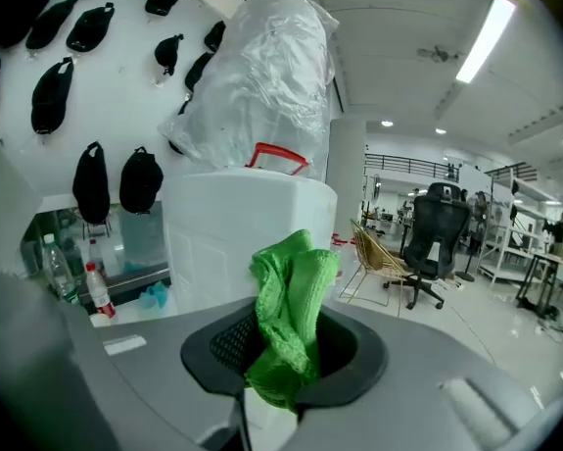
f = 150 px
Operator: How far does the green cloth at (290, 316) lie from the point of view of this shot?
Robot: 80 mm from the camera.
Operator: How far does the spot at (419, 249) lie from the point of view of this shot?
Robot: 1035 mm from the camera.
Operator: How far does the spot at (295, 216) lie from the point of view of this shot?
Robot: 125 mm from the camera.
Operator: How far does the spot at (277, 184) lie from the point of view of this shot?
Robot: 126 mm from the camera.
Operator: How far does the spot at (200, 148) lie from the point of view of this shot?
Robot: 238 mm from the camera.
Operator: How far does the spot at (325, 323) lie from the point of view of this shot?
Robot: 74 mm from the camera.
